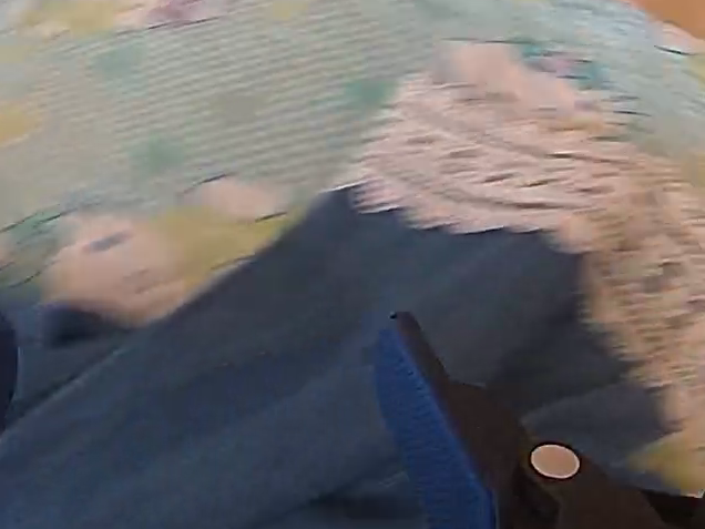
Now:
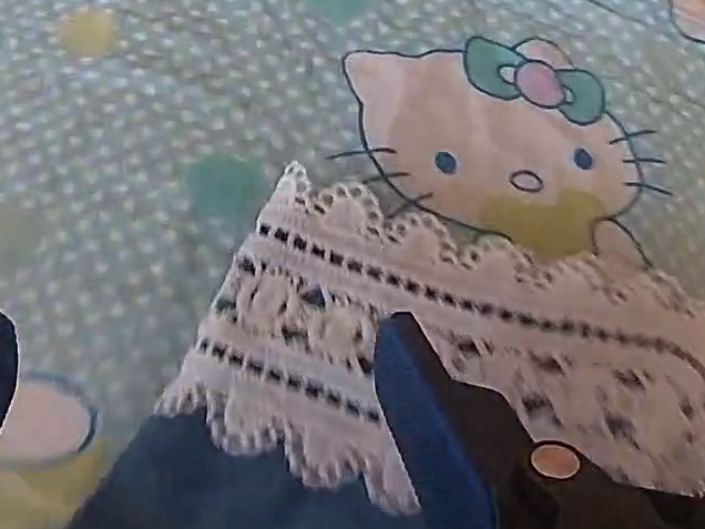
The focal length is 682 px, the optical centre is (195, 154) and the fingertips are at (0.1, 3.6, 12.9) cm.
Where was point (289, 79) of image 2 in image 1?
[406, 48]
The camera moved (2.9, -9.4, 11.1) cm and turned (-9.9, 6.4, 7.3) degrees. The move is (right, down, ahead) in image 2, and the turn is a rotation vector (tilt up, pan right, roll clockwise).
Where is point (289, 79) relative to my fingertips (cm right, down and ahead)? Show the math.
In image 1: (406, 48)
Lens distortion: small
With the camera's turn undone = (406, 48) rotated by (9.9, -6.4, -7.3) degrees = (310, -95)
Shift in y = -95 - 79 = -174 px
Pixels from centre = -95 - 154 = -249 px
Depth = (focal length * move down - pixels from centre * move ahead) / shift = (682 * (-9.4) - (-249) * 11.1) / (-174) = (-6410.8 - (-2763.9)) / (-174) = -3646.9 / (-174) = 21.0 cm
Right of the camera = (x - centre x) * depth / focal length = (289 - 195) * 21.0 / 682 = 2.9 cm
Down from the camera = (y - centre y) * depth / focal length = (79 - 154) * 21.0 / 682 = -2.3 cm
Offset = (right, down, depth) - fingertips = (2.9, -2.3, 21.0) - (0.1, 3.6, 12.9) = (2.8, -5.9, 8.1) cm
Would closing now pinch that exact spot? no
